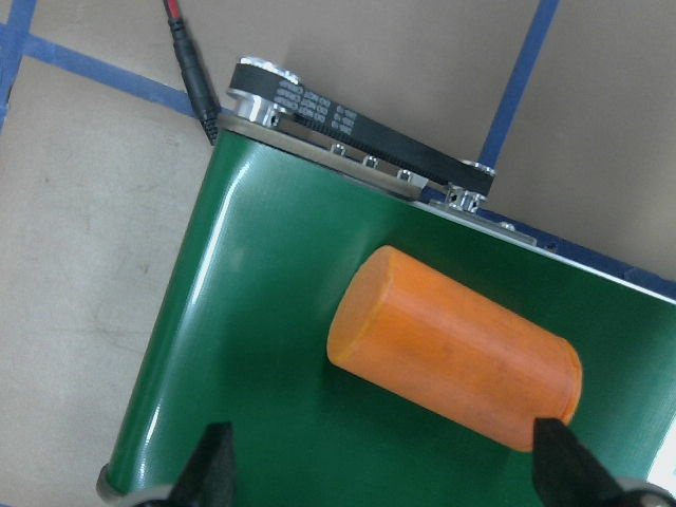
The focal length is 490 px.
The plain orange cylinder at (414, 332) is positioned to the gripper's right.
